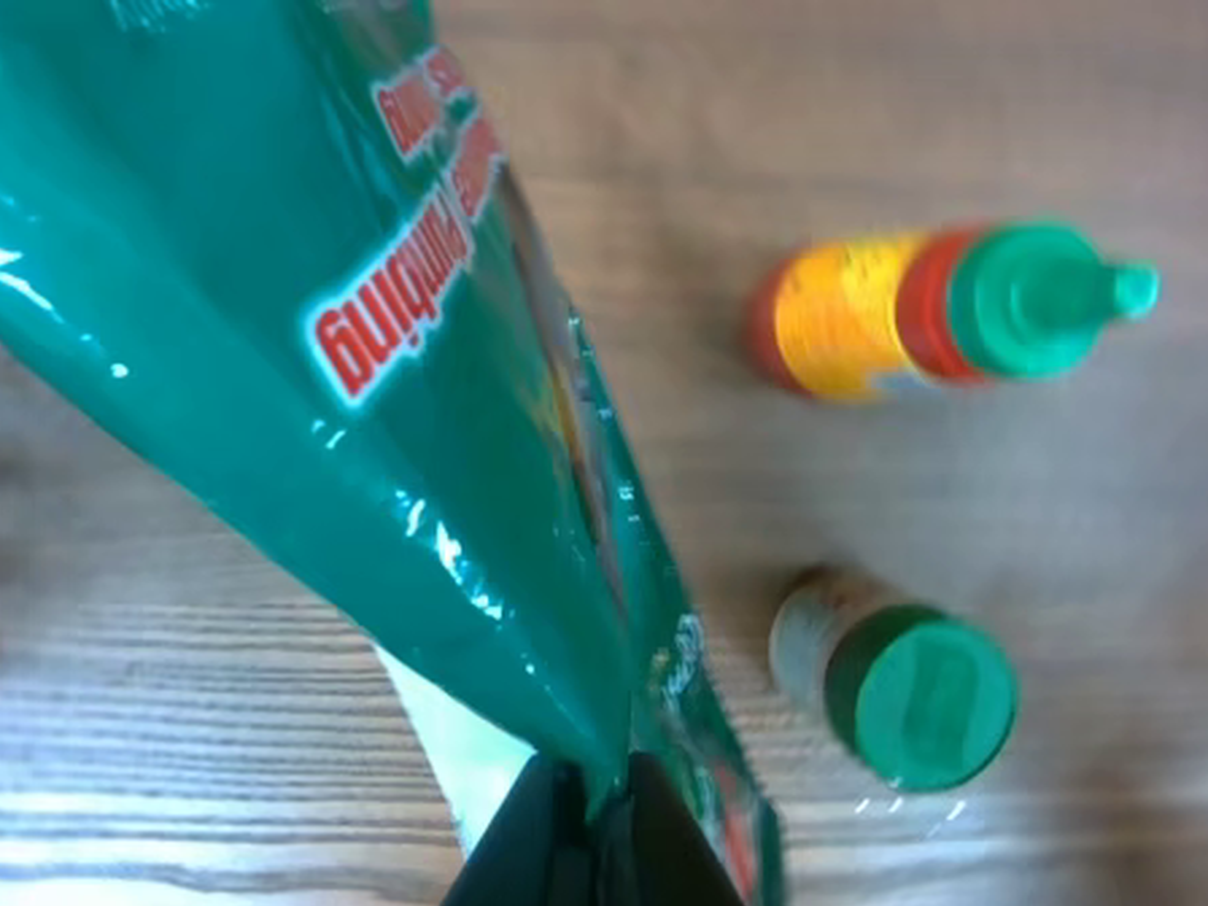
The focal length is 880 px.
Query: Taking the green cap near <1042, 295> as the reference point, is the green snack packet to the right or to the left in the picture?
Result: left
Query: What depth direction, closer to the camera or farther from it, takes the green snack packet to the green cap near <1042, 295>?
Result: farther
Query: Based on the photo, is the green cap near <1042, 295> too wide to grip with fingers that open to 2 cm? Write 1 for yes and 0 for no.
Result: 1
